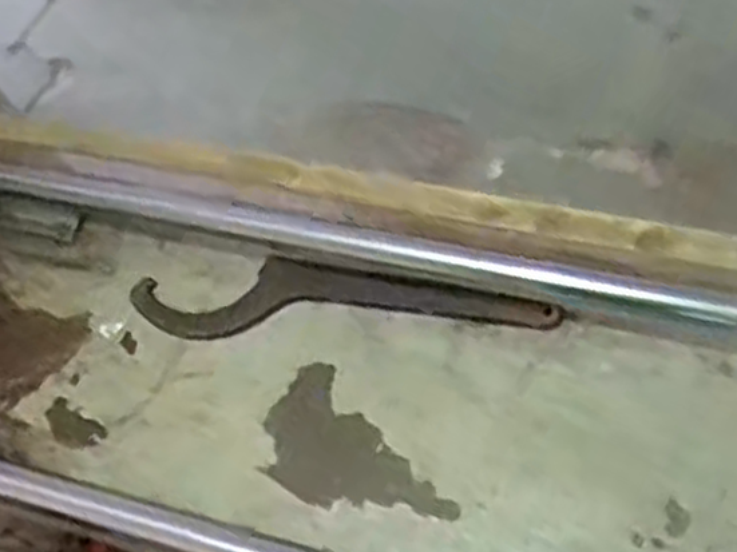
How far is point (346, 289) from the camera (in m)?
0.751
